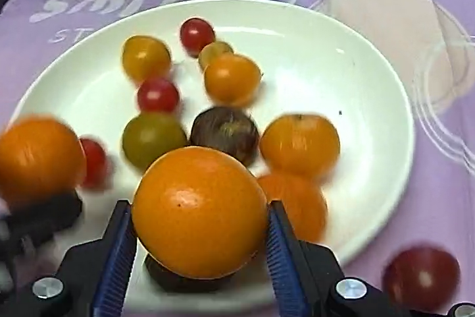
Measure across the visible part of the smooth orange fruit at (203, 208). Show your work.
Real size ~ 3.6 cm
Edge pixels: (154, 258), (245, 168)
Size in pixels = sqrt((245 - 154)**2 + (258 - 168)**2) = 128 px
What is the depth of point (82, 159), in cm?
16.8
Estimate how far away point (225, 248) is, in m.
0.101
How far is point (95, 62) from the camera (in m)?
0.316
